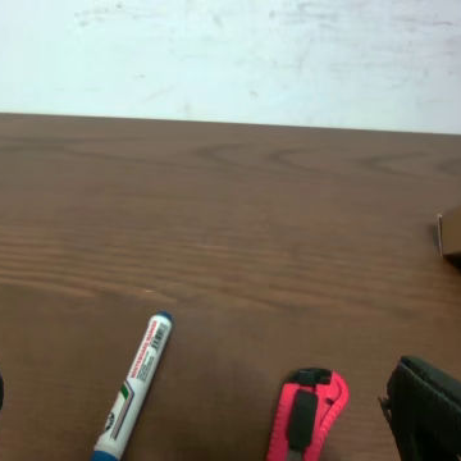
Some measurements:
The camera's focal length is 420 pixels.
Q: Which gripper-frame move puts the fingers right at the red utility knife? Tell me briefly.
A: Should be 7.1 cm right, 11.9 cm down and 10.1 cm forward.
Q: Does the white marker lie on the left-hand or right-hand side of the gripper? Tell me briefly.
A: I'm going with left.
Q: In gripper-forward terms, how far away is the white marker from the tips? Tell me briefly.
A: Something like 8.2 cm.
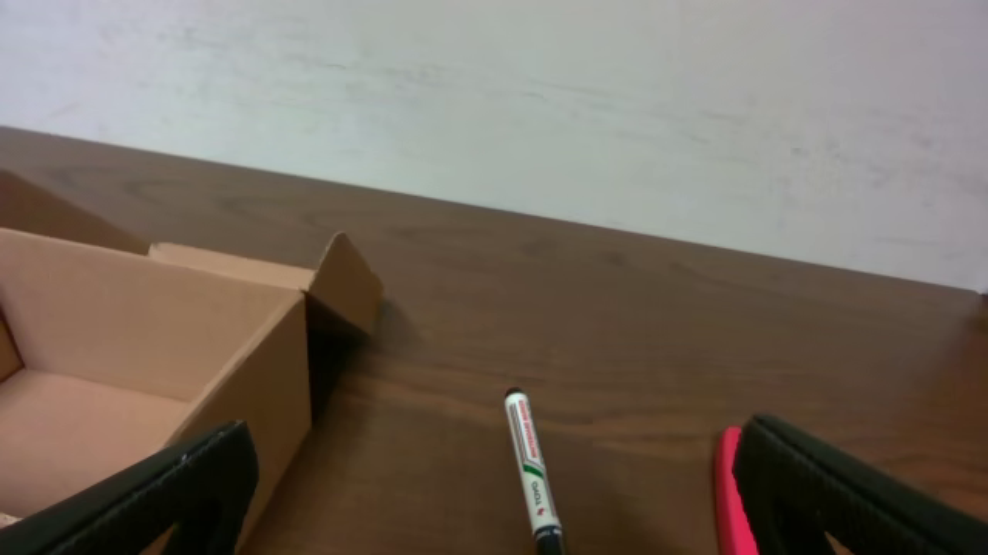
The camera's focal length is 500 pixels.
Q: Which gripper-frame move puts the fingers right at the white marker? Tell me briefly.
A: Should be 2.9 cm right, 15.1 cm down and 10.4 cm forward.
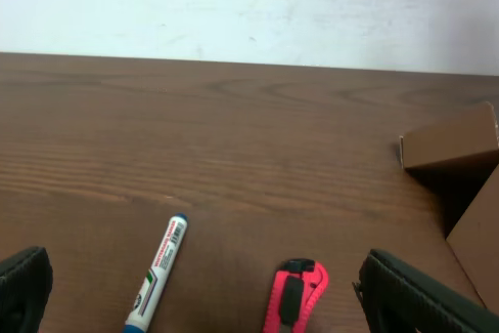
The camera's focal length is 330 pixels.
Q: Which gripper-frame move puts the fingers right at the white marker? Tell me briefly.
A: Should be 3.9 cm left, 12.0 cm down and 7.8 cm forward.
